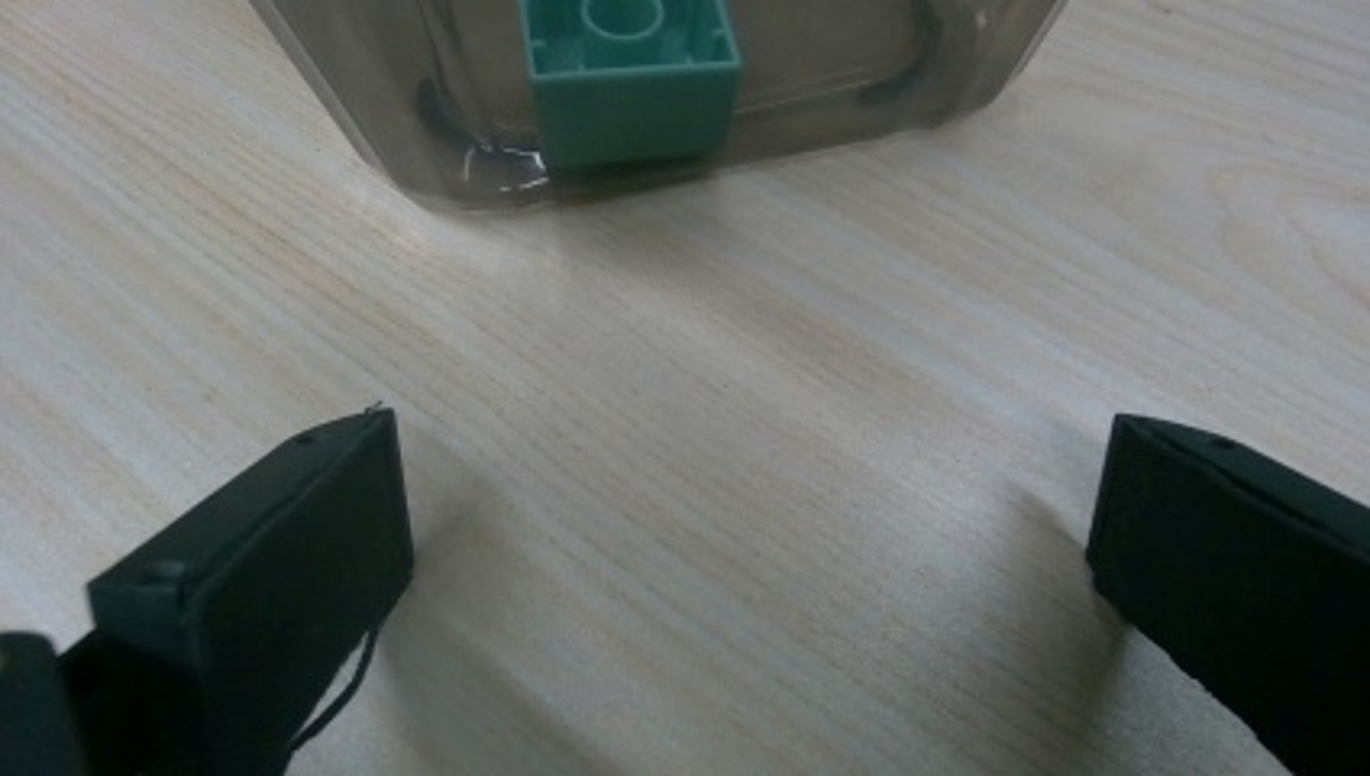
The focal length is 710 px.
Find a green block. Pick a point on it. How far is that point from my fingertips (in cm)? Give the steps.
Where the fingertips would meet: pixel (739, 428), depth ≈ 11.2 cm
Green block: pixel (634, 59), depth ≈ 10.8 cm
Forward = object depth − fingertip depth = 10.8 − 11.2 = -0.4 cm
Right of the fingertips ≈ -1.6 cm
Down from the fingertips ≈ -5.7 cm
Total distance = √(forward² + right² + down²) = √((-0.4)² + (-1.6)² + (-5.7)²) = 5.9 cm
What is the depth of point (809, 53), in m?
0.142
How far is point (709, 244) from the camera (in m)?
0.122
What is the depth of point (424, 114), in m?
0.126
